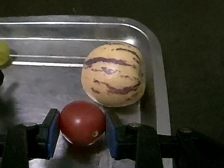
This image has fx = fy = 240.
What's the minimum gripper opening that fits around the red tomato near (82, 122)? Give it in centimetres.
approximately 2.8 centimetres
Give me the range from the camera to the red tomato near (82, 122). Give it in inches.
approximately 5.2 inches
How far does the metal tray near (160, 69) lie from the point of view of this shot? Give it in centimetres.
approximately 19.9 centimetres
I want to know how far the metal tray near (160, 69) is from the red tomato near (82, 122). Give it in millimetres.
approximately 101 millimetres
